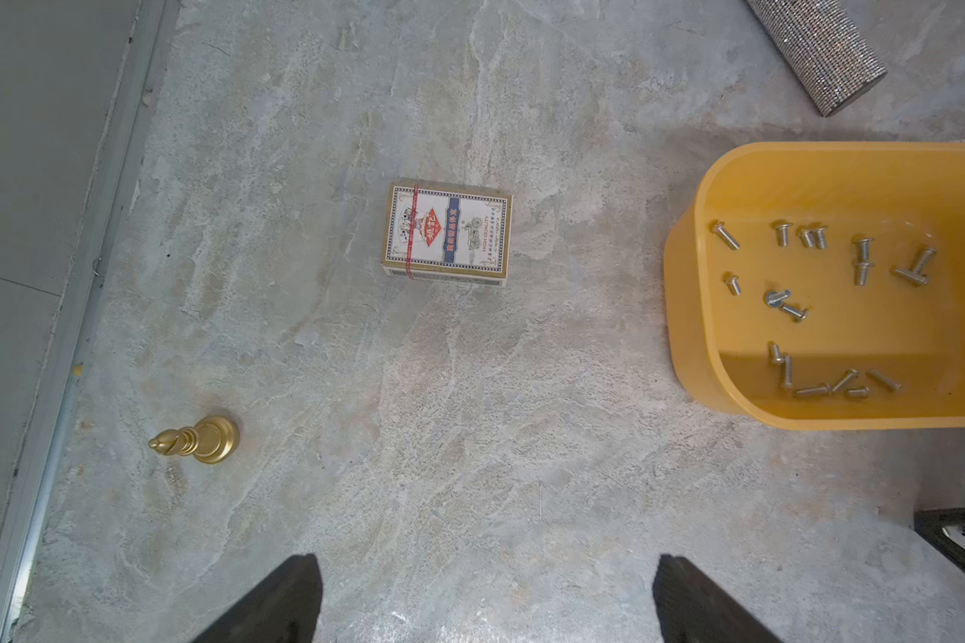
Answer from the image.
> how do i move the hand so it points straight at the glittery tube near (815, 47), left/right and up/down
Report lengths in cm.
24.4 centimetres to the right and 14.9 centimetres up should do it.
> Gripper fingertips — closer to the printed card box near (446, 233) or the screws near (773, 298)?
Closer one's the printed card box.
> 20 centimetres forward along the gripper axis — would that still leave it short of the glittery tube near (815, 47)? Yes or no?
Yes.
